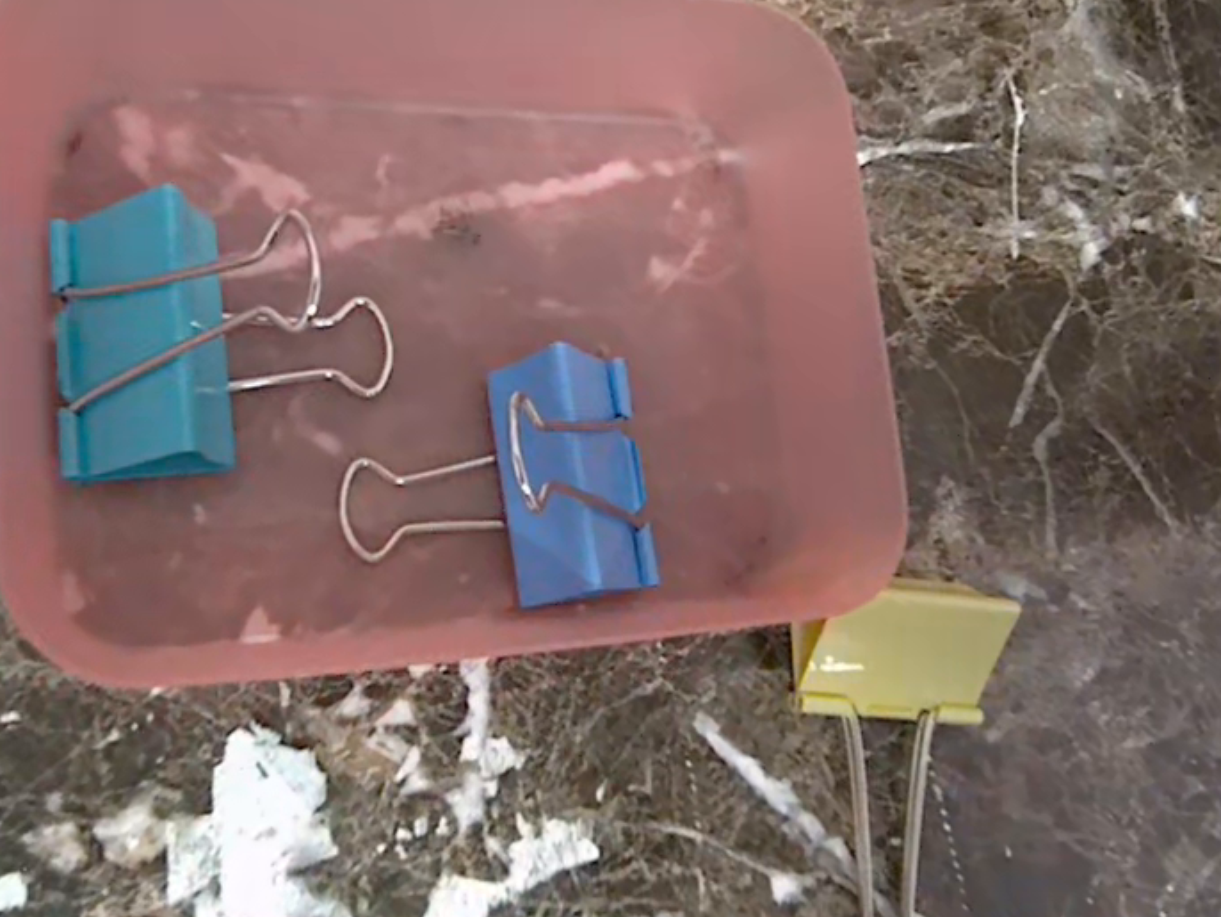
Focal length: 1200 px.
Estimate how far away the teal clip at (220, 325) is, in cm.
23.9
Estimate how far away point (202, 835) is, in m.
0.240
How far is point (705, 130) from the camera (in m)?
0.313
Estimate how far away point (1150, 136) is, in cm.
36.7
